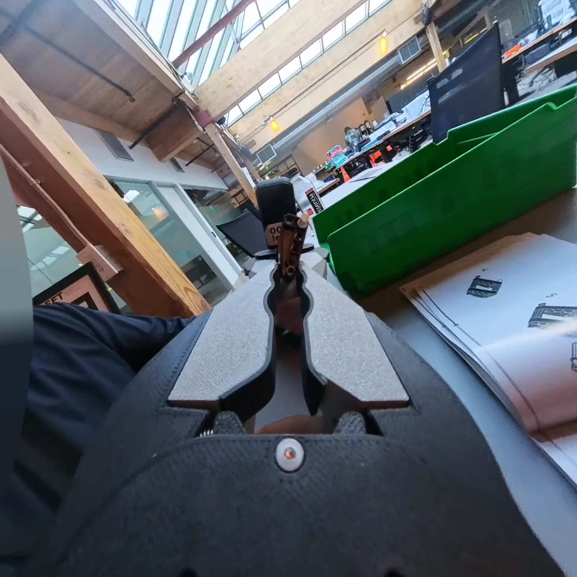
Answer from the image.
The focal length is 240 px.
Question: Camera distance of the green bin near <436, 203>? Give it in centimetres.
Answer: 27.3 centimetres

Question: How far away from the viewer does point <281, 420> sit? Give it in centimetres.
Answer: 23.2 centimetres

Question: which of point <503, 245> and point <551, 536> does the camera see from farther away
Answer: Point <503, 245>

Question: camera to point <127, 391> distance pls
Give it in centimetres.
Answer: 6.6 centimetres

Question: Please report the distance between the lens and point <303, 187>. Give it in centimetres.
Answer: 72.0 centimetres

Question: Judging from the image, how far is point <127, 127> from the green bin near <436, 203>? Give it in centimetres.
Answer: 583.3 centimetres

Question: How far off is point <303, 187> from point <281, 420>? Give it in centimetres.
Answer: 65.0 centimetres

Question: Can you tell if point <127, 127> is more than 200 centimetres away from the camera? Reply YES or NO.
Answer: YES

